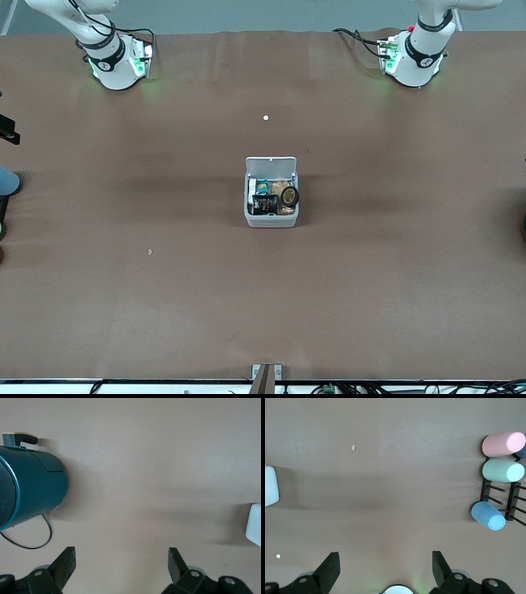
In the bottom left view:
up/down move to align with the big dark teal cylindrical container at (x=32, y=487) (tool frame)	6.6 cm up
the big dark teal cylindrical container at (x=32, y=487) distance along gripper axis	24.2 cm
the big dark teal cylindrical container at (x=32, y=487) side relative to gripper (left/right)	left
